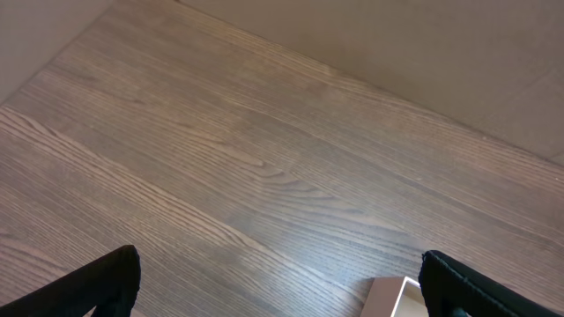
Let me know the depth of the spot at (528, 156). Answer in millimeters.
Maybe 535 millimeters.
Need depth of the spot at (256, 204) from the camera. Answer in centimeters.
It's 46.9 centimeters away.
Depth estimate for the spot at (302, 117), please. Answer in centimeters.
It's roughly 54.0 centimeters from the lens.
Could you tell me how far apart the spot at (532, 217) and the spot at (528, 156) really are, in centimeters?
About 12.0 centimeters apart.
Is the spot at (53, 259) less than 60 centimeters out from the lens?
yes
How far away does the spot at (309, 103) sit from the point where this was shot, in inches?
21.8 inches, roughly.
